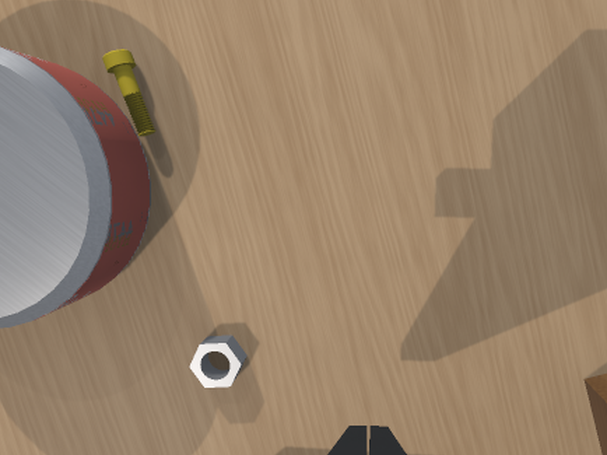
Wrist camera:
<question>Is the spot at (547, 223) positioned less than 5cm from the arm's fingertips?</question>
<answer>no</answer>
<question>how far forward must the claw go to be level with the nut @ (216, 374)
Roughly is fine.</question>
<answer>1in</answer>
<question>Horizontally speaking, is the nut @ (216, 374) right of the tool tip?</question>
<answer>no</answer>
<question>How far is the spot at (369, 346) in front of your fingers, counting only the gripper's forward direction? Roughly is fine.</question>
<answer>1in</answer>
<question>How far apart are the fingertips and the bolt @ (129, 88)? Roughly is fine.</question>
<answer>5in</answer>
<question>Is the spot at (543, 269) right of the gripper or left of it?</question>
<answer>right</answer>
